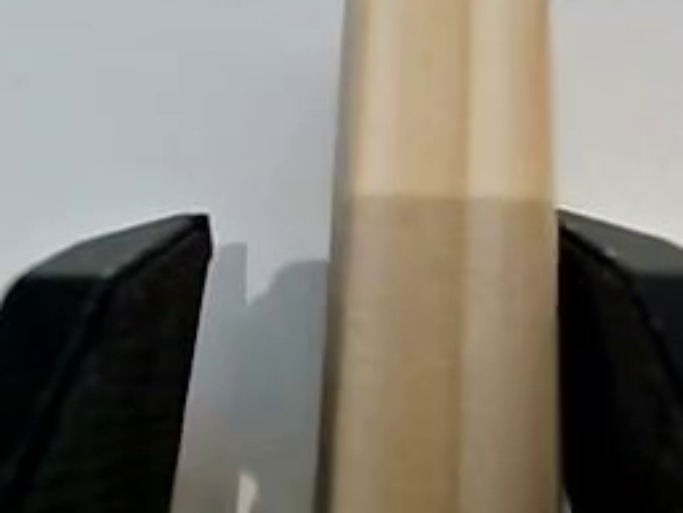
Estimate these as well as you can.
Input: At what distance from the camera does the wooden leg at (442, 299) appear? Round it. Reply in plain English.
Output: 7 centimeters or so.
Input: Estimate the real-world distance between the spot at (546, 205) and the spot at (17, 128). Round it. Reply in plain English.
Output: About 9 centimeters.
Input: Which one is farther, camera-wise: the spot at (17, 128) or the spot at (160, 447)? Reply in plain English.
Output: The spot at (17, 128) is the farther one.
Input: Are the camera and the spot at (546, 205) separated by more than 10 centimeters?
Output: No
Input: For this image, determine the depth of the spot at (524, 208). Round it. Reply in plain English.
Output: About 7 centimeters from the camera.
Input: how far away is the spot at (221, 75) from the camera in this shot
Round it. Reply in plain English.
Output: Maybe 12 centimeters.
Input: Kindly provide the distance between the wooden leg at (442, 299) and the spot at (221, 75). Round it. Reply in plain English.
Output: Around 6 centimeters, point to point.
